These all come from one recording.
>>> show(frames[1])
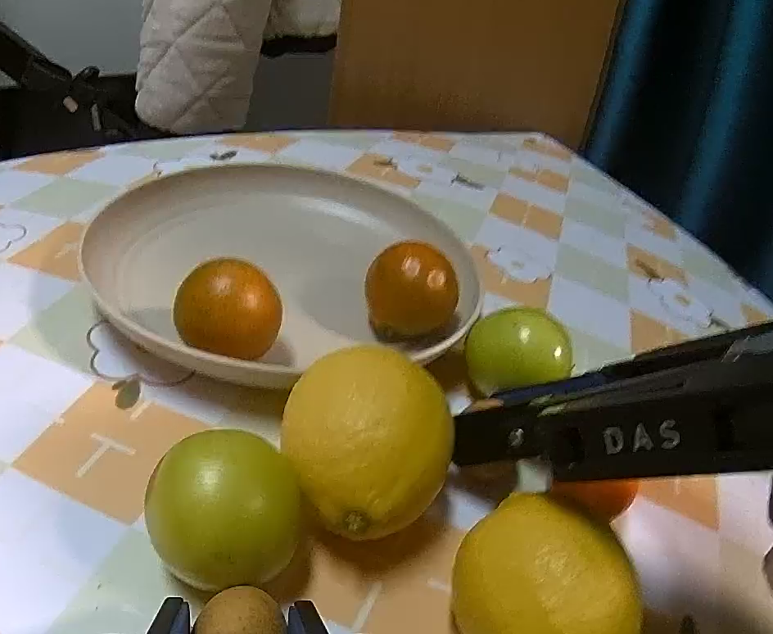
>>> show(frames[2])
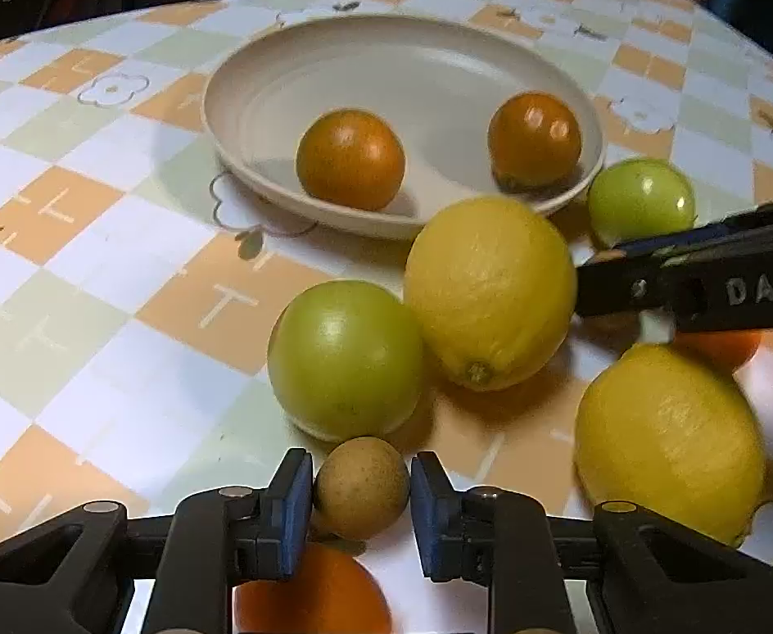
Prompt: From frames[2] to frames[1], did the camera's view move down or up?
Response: up

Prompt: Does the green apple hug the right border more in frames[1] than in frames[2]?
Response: no

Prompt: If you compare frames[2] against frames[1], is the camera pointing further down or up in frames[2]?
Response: down

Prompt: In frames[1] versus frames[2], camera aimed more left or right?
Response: right

